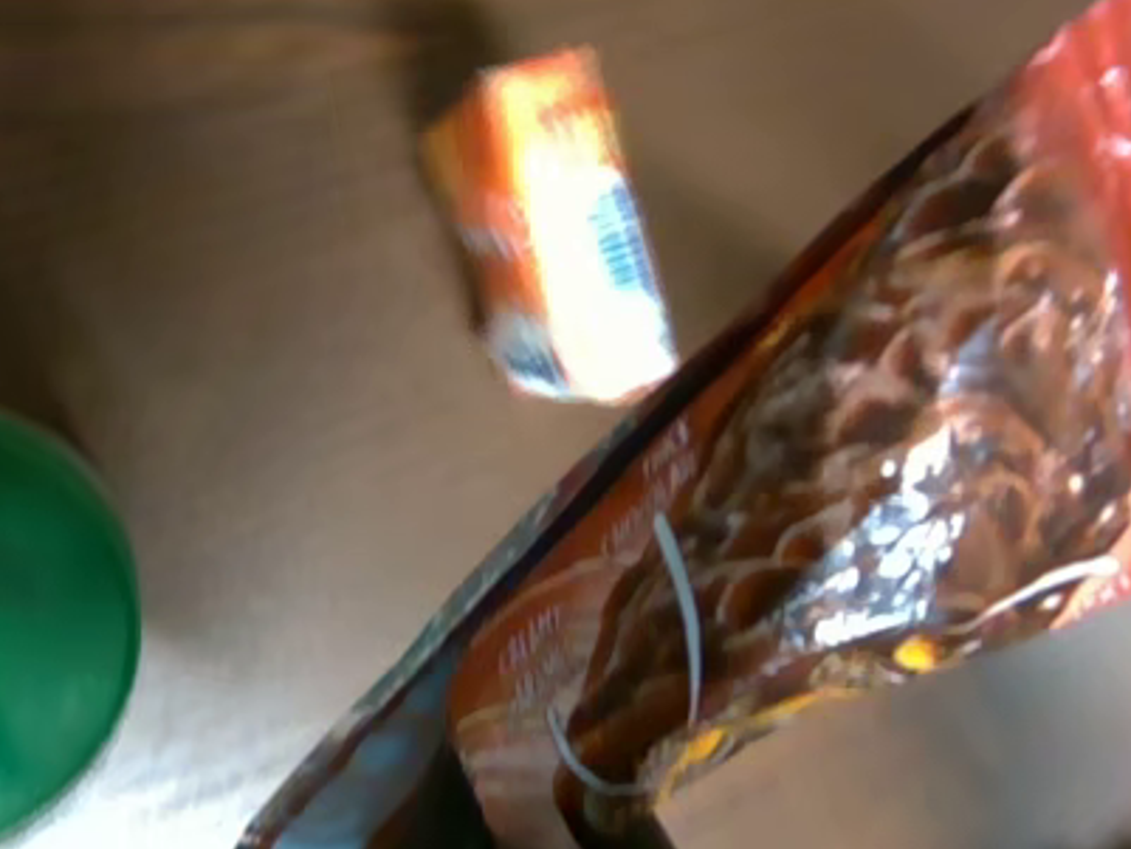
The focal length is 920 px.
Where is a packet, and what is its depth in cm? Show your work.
Location: (523, 148)
Opposite edges: (499, 69), (590, 399)
Span in pixels = √((590 − 499)² + (399 − 69)²) = 342 px
Physical span ≈ 7.2 cm
Distance = focal length × physical span / span in pixels = 920 × 7.2 / 342 = 19.4 cm
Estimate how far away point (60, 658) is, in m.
0.13
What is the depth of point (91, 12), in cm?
20.3
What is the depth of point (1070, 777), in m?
0.37
